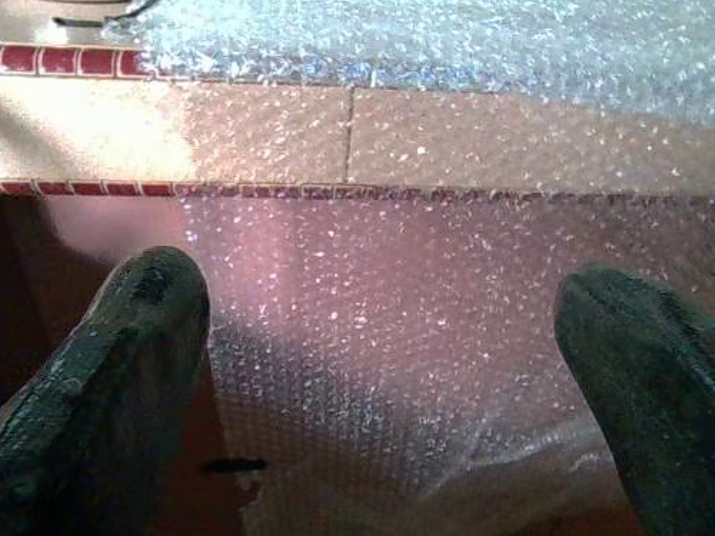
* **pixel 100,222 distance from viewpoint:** 14.7 in
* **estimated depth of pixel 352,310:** 14.9 in
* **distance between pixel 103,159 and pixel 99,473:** 10.9 in
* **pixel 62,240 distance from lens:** 15.0 in
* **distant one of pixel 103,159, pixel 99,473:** pixel 103,159
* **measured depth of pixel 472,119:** 11.9 in
